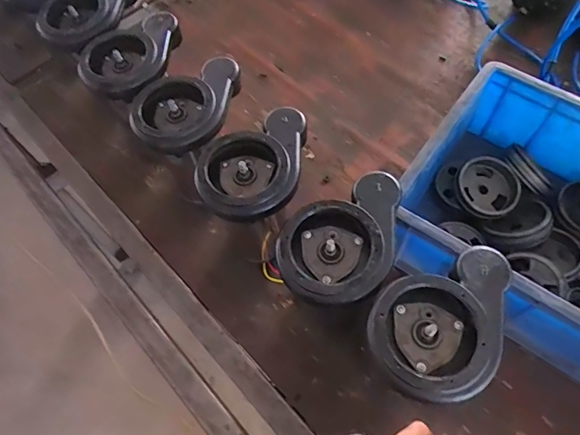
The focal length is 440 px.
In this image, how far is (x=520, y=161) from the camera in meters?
0.653

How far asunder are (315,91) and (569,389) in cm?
63.4

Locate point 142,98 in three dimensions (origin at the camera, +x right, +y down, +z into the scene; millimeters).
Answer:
(-204, -164, 604)

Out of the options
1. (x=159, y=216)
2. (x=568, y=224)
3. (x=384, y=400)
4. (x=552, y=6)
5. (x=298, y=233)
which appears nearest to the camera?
(x=298, y=233)

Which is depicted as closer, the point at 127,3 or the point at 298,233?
the point at 298,233

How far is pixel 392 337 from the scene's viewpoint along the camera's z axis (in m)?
0.444

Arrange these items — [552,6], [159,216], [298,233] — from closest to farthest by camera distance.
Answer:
1. [298,233]
2. [159,216]
3. [552,6]

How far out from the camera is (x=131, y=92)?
0.619 meters

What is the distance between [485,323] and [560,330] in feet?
0.611

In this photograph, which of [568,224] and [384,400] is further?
[568,224]

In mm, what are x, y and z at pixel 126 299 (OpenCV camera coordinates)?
(-239, 120, 645)

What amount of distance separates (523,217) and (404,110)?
0.943ft

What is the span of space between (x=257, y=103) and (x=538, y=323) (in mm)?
580

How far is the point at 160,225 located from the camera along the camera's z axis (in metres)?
0.724

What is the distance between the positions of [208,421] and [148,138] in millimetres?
371

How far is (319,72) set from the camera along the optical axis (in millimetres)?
880

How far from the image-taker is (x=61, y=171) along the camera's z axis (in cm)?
95.9

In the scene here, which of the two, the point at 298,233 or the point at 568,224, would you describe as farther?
the point at 568,224

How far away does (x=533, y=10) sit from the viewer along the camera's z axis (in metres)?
0.871

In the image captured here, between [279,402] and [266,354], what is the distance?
0.067 m

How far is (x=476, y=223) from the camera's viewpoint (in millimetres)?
659

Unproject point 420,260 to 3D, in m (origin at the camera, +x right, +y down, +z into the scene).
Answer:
(0.187, 0.061, 0.640)

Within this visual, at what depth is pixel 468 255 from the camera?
46.5cm
